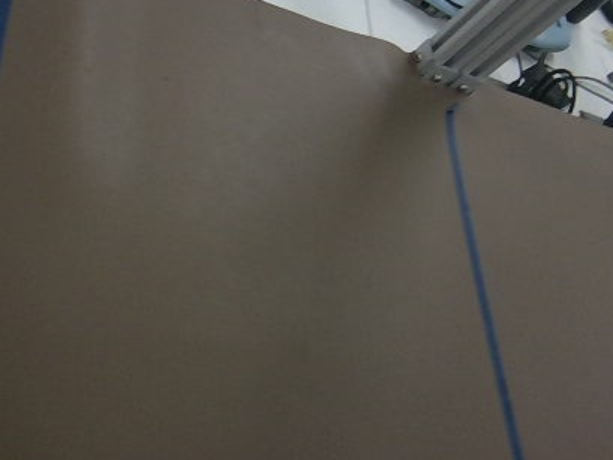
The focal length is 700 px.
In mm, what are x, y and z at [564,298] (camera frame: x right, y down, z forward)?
(228, 60, 637)

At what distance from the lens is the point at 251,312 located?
0.47 m

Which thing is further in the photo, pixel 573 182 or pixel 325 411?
pixel 573 182

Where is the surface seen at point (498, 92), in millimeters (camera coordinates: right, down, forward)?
(197, -142, 722)

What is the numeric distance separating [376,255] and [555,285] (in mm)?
194

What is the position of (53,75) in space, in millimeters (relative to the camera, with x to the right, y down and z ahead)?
(-172, -105, 459)

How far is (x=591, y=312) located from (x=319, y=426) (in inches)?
12.45

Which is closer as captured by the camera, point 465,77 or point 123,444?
point 123,444

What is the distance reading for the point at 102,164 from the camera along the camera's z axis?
452 millimetres

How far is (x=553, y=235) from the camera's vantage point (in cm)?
66.9

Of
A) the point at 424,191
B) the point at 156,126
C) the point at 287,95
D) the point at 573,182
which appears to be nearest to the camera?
the point at 156,126

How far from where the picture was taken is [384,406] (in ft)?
1.61

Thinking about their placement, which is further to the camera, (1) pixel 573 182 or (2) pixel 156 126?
(1) pixel 573 182

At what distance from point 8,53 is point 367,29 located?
0.49m

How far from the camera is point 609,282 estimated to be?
2.237 feet

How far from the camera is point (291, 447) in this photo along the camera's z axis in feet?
1.45

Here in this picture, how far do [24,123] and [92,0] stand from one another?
0.403 ft

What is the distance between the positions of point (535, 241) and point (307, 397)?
297 mm

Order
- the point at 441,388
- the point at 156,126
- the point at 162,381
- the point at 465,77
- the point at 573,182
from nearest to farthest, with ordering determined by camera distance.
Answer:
the point at 162,381 → the point at 156,126 → the point at 441,388 → the point at 465,77 → the point at 573,182

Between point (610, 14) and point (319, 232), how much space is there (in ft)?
2.91

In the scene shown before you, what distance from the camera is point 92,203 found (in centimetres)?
43.7

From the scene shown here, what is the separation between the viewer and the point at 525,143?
709 mm

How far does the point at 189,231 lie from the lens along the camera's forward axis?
0.47 m
